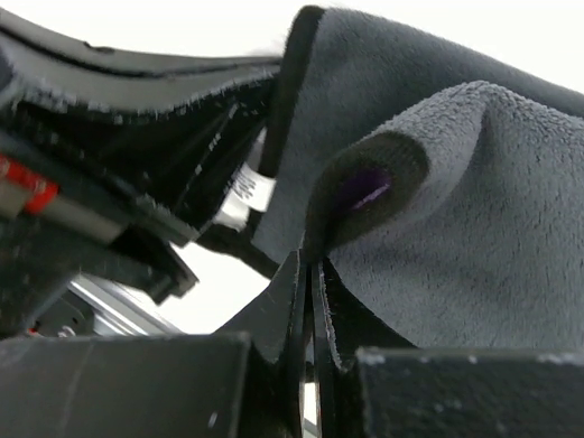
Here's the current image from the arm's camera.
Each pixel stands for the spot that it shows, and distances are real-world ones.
The straight-line distance between the spot at column 406, row 257 and the spot at column 530, row 313 is 5.0 centimeters.
From the viewpoint of this photo, the spot at column 530, row 313 is 16.2 centimeters away.
The spot at column 474, row 306 lies at roughly 17.0 centimeters from the camera.
From where the picture was taken, the spot at column 582, row 324 is about 15.7 centimeters away.
